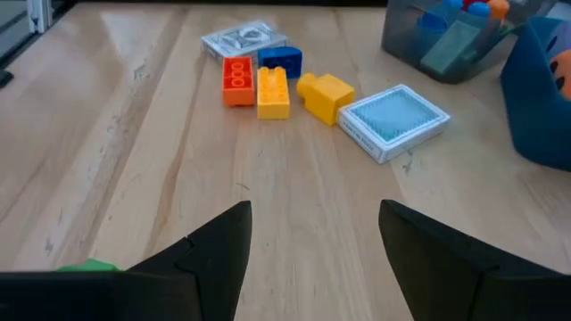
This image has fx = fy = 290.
Of the two objects, the yellow brick at x=272, y=93 and the blue-backed card deck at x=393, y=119, the one that is longer in reality is the blue-backed card deck.
In this photo, the way the blue-backed card deck must go, left or right, to reach the yellow brick at x=272, y=93 is left.
direction to move the blue-backed card deck to reach the small blue brick at x=280, y=56, left or right: left
Sliding the blue-backed card deck over to the small blue brick at x=280, y=56 would move it in the image in this vertical direction: up.
